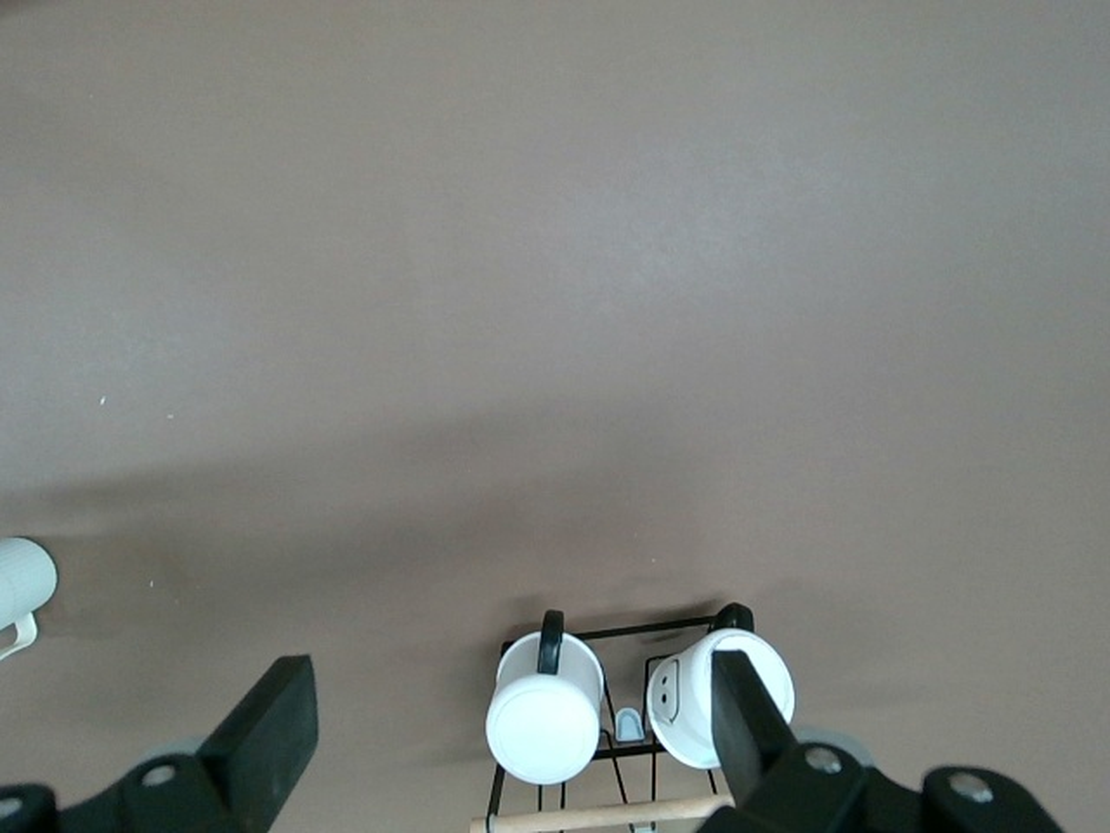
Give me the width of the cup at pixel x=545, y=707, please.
Around 8.2 cm, I'd say.
